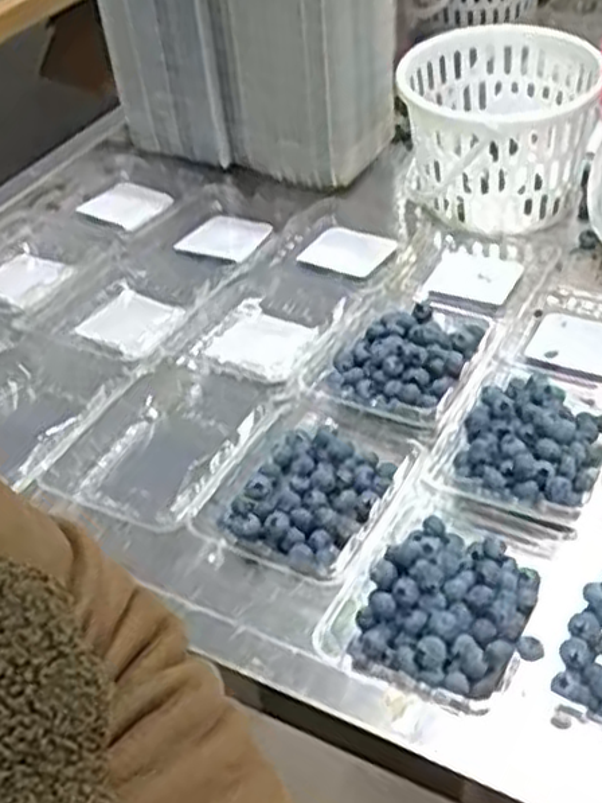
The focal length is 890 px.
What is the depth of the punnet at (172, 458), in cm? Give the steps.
Endpoints: (39, 487), (275, 390)
Physical size ≈ 17.8 cm
Size in pixels = √((275 - 39)² + (487 - 390)²) = 255 px
Depth = focal length × physical size / size in pixels = 890 × 17.8 / 255 = 62.1 cm
